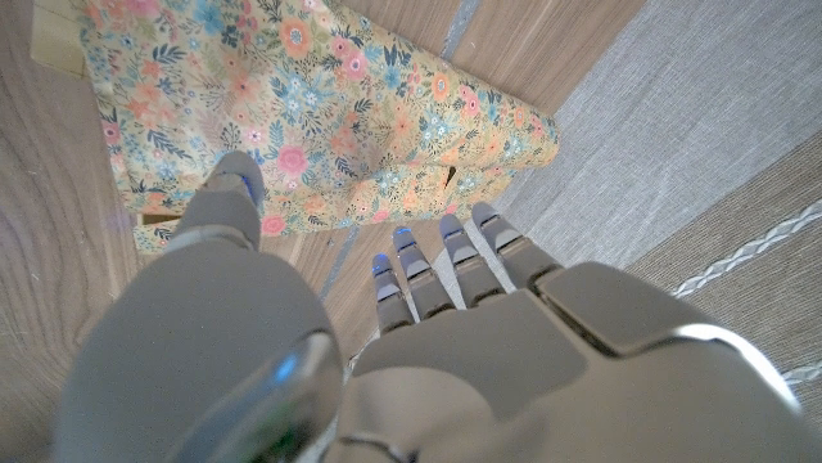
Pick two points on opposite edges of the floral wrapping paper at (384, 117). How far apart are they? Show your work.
Real size ≈ 41.1 cm
Edges: (102, 117), (549, 117)
Size in the image = 549 - 102 = 447 px
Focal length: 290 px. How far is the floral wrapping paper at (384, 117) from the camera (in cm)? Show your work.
Distance from the camera = focal length * real size / size in the image = 290 * 41.1 / 447 = 26.7 cm
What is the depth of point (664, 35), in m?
0.354
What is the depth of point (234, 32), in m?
0.170
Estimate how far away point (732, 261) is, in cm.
31.1
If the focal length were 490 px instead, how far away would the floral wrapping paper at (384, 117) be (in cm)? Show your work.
Distance from the camera = focal length * real size / size in the image = 490 * 41.1 / 447 = 45.1 cm
